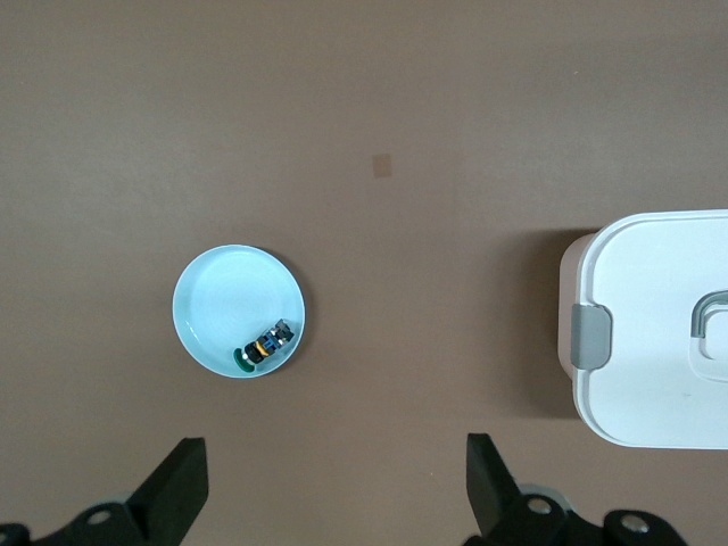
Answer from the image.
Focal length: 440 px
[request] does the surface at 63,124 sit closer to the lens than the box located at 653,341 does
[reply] No
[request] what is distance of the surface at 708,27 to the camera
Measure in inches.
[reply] 20.8 inches
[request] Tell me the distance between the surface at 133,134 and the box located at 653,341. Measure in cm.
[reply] 67.4 centimeters
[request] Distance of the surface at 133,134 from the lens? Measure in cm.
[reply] 59.8 centimeters
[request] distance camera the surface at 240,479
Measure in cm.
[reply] 64.7 centimeters
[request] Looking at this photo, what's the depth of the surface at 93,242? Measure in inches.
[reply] 24.5 inches
